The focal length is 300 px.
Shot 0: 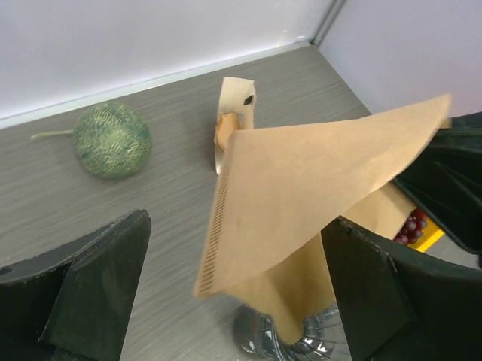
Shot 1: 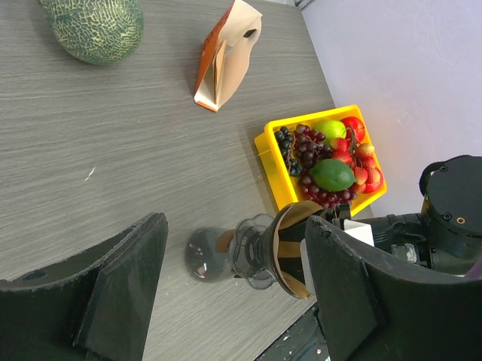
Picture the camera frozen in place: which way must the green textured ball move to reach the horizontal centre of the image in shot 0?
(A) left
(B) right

(B) right

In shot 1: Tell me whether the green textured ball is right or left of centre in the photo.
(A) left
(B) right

(A) left

